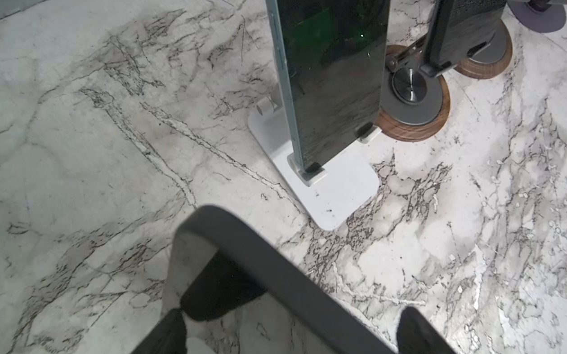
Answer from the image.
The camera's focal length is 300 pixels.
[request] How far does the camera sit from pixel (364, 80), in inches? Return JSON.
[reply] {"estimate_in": 7.0}
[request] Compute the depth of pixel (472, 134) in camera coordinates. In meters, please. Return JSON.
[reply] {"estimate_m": 0.287}
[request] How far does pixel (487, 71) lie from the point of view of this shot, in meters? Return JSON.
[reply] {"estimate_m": 0.298}
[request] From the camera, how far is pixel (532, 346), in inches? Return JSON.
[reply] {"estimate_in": 9.9}
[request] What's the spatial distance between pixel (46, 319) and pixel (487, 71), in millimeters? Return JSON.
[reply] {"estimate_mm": 417}
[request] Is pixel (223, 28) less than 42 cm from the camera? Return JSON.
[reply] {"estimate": true}
